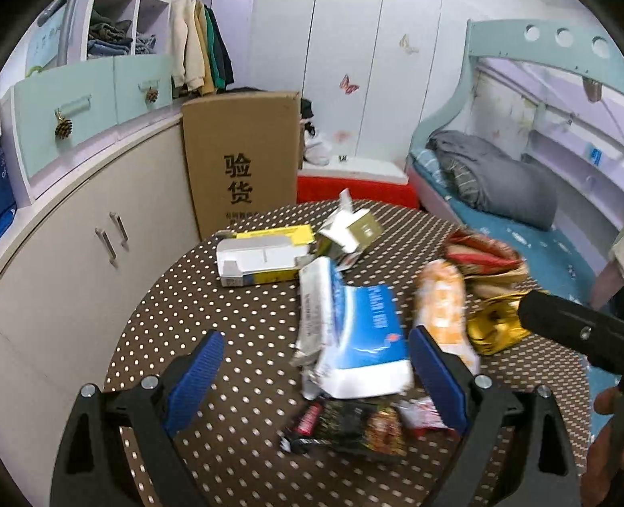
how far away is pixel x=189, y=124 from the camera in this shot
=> 751 mm
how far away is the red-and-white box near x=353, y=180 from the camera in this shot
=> 1345 mm
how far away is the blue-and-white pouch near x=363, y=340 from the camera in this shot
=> 190 mm
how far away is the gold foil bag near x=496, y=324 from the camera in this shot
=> 177 mm
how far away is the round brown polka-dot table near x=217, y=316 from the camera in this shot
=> 209 mm
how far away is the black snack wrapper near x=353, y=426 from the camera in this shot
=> 132 mm
